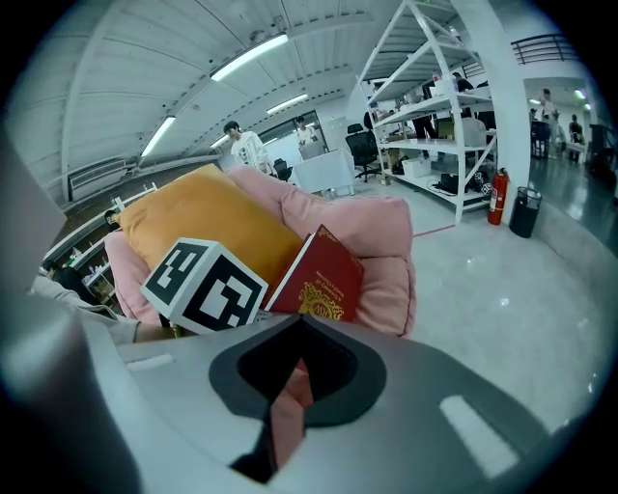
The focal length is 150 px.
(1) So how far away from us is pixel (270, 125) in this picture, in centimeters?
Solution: 430.8 cm, roughly.
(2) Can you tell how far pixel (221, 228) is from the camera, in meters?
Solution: 0.327 m.
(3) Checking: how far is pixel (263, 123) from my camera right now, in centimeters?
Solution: Approximately 428.2 cm.
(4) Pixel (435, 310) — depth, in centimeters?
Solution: Maybe 57.0 cm.
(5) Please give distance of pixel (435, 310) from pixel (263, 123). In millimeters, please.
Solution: About 6382 mm, straight-line.
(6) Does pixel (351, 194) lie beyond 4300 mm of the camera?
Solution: No
